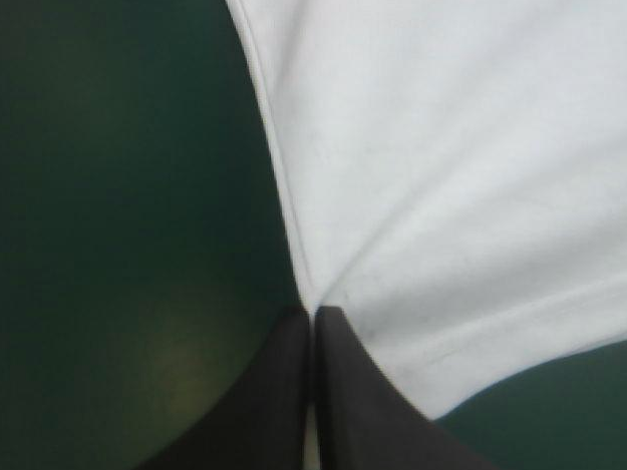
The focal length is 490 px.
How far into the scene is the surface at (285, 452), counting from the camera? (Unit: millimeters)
about 65 mm

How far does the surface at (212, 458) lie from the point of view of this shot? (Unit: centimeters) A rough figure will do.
about 6 cm

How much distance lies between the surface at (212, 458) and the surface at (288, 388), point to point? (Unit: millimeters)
about 22 mm

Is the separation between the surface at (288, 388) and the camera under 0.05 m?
no

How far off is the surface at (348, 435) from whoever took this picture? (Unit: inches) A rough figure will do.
about 3 in

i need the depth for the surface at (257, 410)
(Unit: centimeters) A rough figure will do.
about 8 cm

